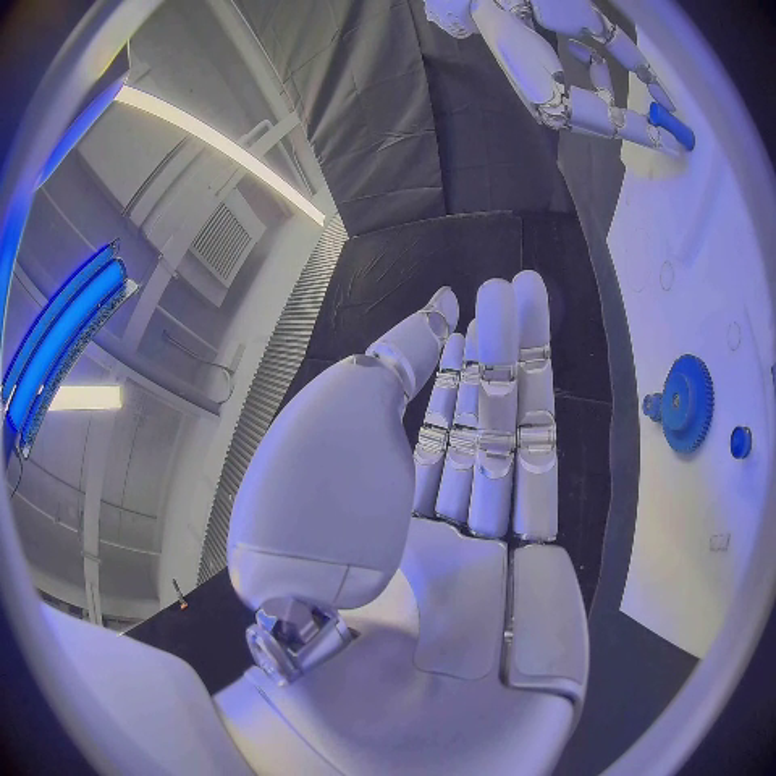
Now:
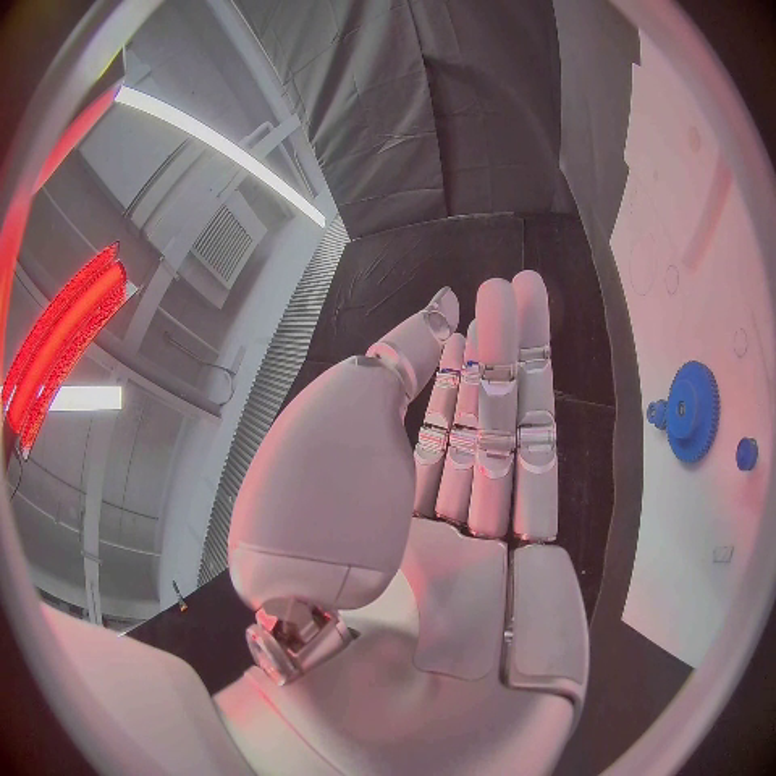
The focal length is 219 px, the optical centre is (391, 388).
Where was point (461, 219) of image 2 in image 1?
[460, 217]
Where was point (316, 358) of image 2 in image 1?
[315, 356]
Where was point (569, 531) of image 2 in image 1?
[568, 527]
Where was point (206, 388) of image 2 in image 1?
[205, 387]
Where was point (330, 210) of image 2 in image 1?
[329, 208]
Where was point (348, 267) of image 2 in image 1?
[346, 265]
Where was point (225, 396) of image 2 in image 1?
[224, 395]
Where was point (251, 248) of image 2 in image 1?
[249, 246]
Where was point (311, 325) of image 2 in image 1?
[310, 323]
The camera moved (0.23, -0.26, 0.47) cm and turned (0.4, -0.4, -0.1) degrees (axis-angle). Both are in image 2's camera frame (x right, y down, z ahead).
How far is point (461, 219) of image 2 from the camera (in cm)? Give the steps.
Same point in image 1: (460, 217)
Lens distortion: too large to triangulate
Estimated depth ≈ 105.2 cm
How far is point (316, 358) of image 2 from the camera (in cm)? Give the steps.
Same point in image 1: (315, 356)
Lens distortion: small
Corrected for the turn = (315, 356) rotated by (-0.4, 0.4, 0.1) degrees = (317, 358)
Shift in x = 317 - 316 = 1 px, too small to triangulate
Estimated depth ≈ 109.1 cm
